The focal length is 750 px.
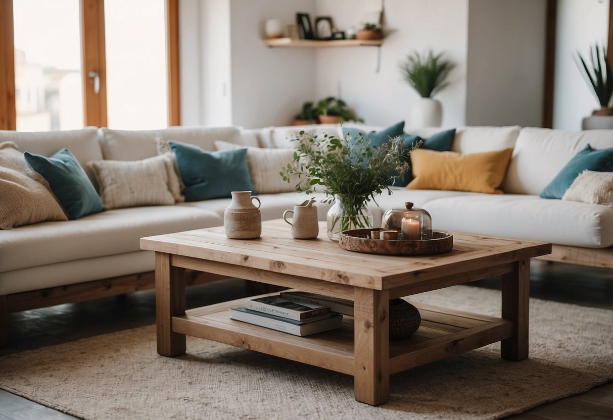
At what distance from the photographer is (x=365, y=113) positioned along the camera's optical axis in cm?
655

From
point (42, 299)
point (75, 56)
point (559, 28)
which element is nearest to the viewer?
point (42, 299)

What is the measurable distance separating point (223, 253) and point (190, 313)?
0.45 m

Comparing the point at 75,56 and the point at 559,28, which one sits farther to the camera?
the point at 559,28

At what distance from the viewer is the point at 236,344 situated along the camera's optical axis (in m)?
2.65

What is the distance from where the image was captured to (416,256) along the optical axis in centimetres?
247

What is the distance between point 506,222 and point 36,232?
2.25m

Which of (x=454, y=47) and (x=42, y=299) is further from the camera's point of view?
(x=454, y=47)

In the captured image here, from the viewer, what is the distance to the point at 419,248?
2473 millimetres

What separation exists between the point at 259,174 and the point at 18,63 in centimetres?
206

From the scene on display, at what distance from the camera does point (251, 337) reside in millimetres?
2592

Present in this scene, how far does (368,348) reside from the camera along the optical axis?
7.38ft

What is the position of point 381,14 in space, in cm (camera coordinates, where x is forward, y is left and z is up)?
(629, -63, 165)

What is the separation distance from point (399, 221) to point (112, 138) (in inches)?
85.2

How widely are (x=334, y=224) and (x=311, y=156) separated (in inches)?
10.6

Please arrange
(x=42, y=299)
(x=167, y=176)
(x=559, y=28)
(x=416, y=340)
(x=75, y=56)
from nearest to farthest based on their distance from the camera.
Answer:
(x=416, y=340), (x=42, y=299), (x=167, y=176), (x=75, y=56), (x=559, y=28)

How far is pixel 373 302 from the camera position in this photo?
222 centimetres

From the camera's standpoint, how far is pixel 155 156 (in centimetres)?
432

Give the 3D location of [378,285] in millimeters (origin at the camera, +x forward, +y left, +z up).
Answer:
(2152, -208, -218)

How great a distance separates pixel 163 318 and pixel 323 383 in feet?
2.32

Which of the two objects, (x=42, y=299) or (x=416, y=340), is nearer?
(x=416, y=340)

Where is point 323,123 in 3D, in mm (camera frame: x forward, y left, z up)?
(6418, -148, 741)

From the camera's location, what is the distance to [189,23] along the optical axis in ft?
20.4
